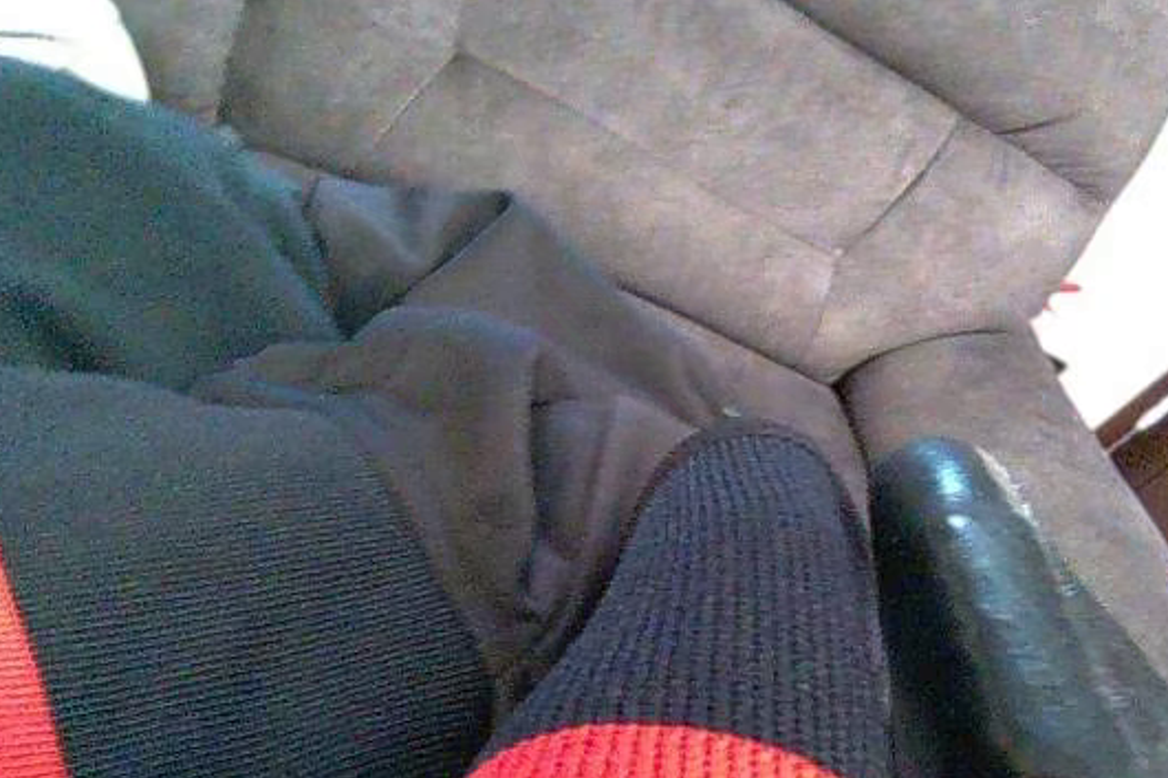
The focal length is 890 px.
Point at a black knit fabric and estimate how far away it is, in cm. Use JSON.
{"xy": [265, 682], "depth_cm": 7.1}
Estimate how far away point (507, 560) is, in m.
0.093
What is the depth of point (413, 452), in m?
0.097
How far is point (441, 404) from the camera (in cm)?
10.4
